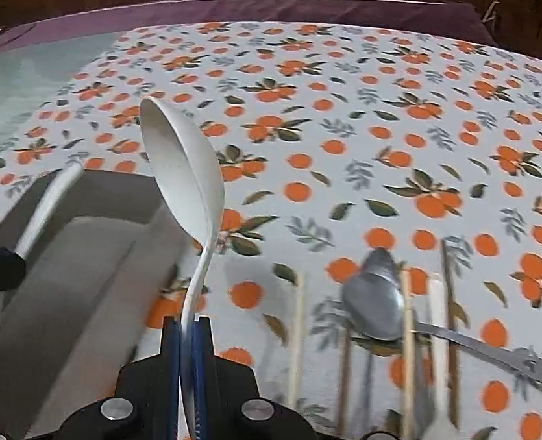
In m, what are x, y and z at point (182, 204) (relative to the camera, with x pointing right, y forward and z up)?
(-0.035, 0.157, 0.006)

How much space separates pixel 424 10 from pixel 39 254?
1091 mm

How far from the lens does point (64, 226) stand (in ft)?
1.003

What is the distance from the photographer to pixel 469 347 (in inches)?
8.66

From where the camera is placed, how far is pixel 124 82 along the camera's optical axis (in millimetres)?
496

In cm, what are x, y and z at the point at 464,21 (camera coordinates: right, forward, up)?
(54.5, 88.8, 51.9)

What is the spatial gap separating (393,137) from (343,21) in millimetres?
670

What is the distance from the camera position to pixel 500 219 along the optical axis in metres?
0.289

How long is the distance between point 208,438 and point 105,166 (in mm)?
333

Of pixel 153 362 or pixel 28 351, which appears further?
pixel 28 351

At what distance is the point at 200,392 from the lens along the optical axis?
0.087 meters

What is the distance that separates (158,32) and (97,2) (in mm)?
937

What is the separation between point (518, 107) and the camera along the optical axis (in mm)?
404

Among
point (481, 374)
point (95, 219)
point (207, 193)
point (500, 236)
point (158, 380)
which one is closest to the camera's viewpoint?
point (158, 380)

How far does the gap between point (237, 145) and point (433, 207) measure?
185mm

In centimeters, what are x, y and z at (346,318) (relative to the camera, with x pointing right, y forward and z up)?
(4.9, 24.3, -6.0)

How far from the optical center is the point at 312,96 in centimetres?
42.5

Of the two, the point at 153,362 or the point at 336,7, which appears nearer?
the point at 153,362

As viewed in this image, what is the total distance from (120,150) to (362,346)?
0.965 ft

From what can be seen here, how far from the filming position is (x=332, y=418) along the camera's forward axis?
19.9 centimetres

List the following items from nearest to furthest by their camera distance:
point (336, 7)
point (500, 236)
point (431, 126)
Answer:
point (500, 236)
point (431, 126)
point (336, 7)

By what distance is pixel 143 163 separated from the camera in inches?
14.07

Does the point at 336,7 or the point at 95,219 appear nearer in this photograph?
the point at 95,219
